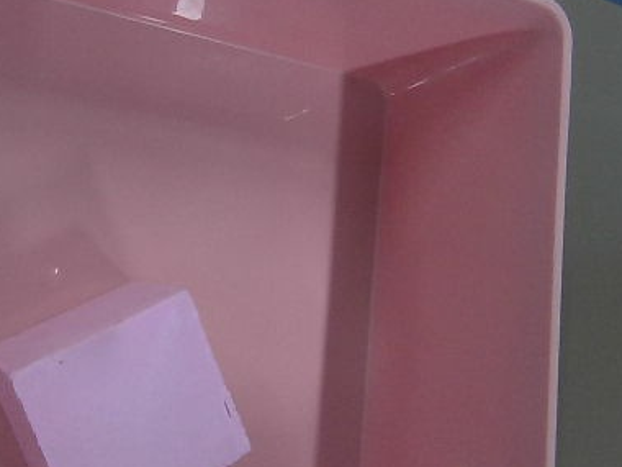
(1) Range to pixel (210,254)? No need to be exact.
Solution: 0.32 m
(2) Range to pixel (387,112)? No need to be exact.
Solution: 0.37 m
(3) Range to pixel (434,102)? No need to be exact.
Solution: 0.35 m
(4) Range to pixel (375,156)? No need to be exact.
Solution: 0.37 m
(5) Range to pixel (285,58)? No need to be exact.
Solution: 0.35 m
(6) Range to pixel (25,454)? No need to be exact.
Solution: 0.27 m
